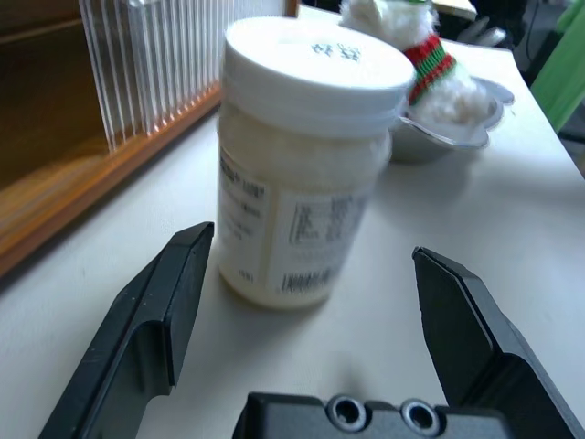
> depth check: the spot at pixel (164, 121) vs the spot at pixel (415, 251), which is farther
spot at pixel (164, 121)
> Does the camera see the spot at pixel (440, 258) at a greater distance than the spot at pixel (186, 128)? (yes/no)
No.
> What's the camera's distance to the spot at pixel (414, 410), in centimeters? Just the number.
6.2
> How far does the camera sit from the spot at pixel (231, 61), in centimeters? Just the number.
10.1
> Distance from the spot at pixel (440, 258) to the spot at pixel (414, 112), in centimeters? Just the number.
17.8
